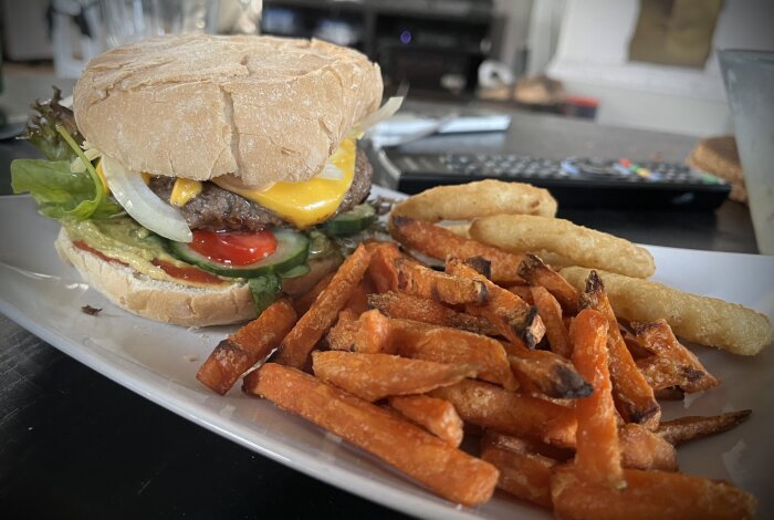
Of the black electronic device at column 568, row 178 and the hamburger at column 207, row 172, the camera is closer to the hamburger.
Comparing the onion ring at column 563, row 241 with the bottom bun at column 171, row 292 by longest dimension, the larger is the bottom bun.
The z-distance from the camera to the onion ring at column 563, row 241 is 295 millimeters.
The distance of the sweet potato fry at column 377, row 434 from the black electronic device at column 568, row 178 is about 251 millimeters.
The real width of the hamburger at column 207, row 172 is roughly 103 millimeters.
